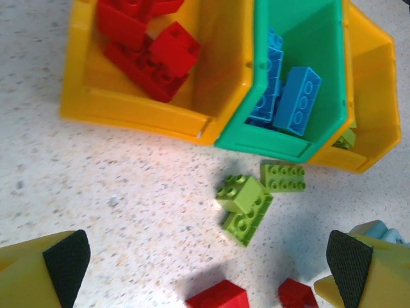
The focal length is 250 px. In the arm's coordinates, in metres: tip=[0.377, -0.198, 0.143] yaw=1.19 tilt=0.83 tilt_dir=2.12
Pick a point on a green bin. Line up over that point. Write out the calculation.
Green bin: pixel (256, 141)
Spot straight below the gripper: (122, 217)
Gap right in the image: about 0.107 m
Gap up in the image: about 0.067 m
Image right, in the arm's axes = (cos(yaw), sin(yaw)) = (cos(1.19), sin(1.19)) = (0.372, 0.928)
Image up, in the arm's axes = (-sin(yaw), cos(yaw)) = (-0.928, 0.372)
Move = gap right * image right + gap up * image up = 0.107 * (0.372, 0.928) + 0.067 * (-0.928, 0.372) = (-0.022, 0.124) m
New position = tip + move = (0.377, -0.198) + (-0.022, 0.124) = (0.355, -0.074) m
Distance to move = sqrt((-0.022)^2 + 0.124^2) = 0.126 m
Already lined up (within 0.02 m)? 0.126 >= 0.02, so no
